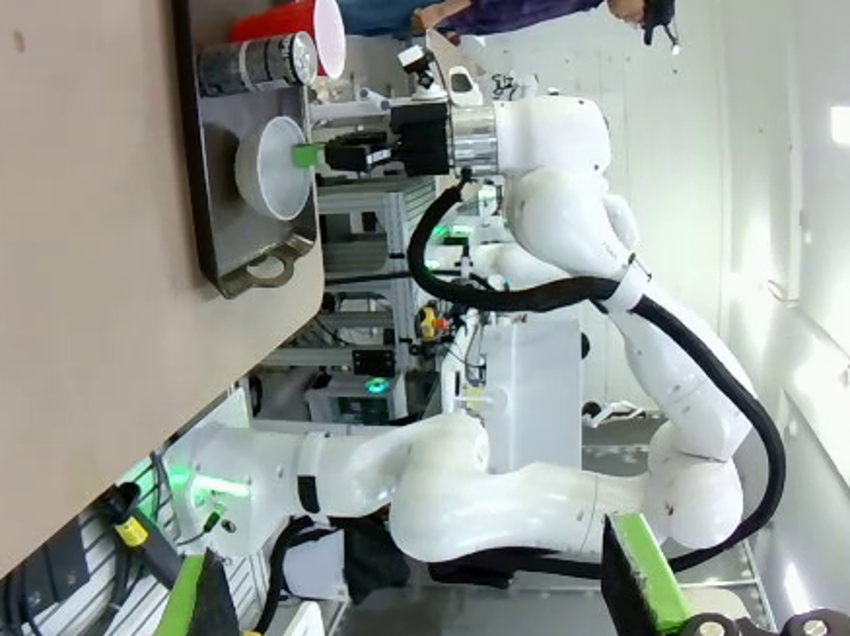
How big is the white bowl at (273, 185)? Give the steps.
True size ≈ 10.9 cm
Edges: (264, 127), (283, 221)
Size in the image = √((283 − 264)² + (221 − 127)²) = 96 px
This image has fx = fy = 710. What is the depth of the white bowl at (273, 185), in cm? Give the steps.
Distance = focal length × true size ÷ size in the image = 710 × 10.9 ÷ 96 = 80.6 cm
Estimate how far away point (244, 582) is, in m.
1.016
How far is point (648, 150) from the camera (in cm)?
415.5
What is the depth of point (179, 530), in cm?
85.1
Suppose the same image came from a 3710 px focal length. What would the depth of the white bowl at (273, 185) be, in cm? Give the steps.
Distance = focal length × true size ÷ size in the image = 3710 × 10.9 ÷ 96 = 421.2 cm
